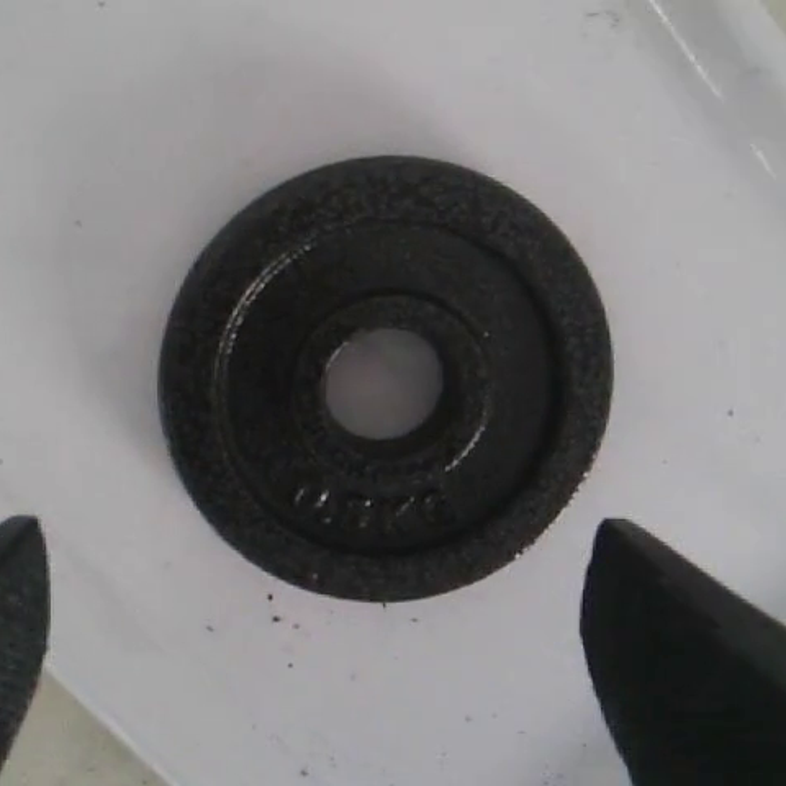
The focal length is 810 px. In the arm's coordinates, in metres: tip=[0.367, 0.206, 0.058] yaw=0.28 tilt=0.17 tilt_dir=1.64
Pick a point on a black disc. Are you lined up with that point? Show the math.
Black disc: pixel (423, 246)
Where the gripper would land: (314, 476)
Error right in the picture: about 0.020 m
Error up in the picture: about 0.046 m
Picture right, in the arm's axes = (cos(yaw), sin(yaw)) = (cos(0.28), sin(0.28)) = (0.961, 0.276)
Picture up, in the arm's axes = (-sin(yaw), cos(yaw)) = (-0.276, 0.961)
Move = error right * picture right + error up * picture up = 0.020 * (0.961, 0.276) + 0.046 * (-0.276, 0.961) = (0.007, 0.050) m
Target = tip + move = (0.367, 0.206) + (0.007, 0.050) = (0.374, 0.256) m
Distance to move = sqrt(0.007^2 + 0.050^2) = 0.050 m
Lined up (within 0.02 m)? 0.050 >= 0.02, so no
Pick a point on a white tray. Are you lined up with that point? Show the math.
White tray: pixel (20, 233)
Where the gripper would land: (314, 476)
Error right in the picture: about -0.058 m
Error up in the picture: about 0.047 m
Picture right, in the arm's axes = (cos(yaw), sin(yaw)) = (cos(0.28), sin(0.28)) = (0.961, 0.276)
Picture up, in the arm's axes = (-sin(yaw), cos(yaw)) = (-0.276, 0.961)
Move = error right * picture right + error up * picture up = -0.058 * (0.961, 0.276) + 0.047 * (-0.276, 0.961) = (-0.069, 0.029) m
Target = tip + move = (0.367, 0.206) + (-0.069, 0.029) = (0.298, 0.235) m
Distance to move = sqrt((-0.069)^2 + 0.029^2) = 0.075 m
Lined up (within 0.02 m)? 0.075 >= 0.02, so no
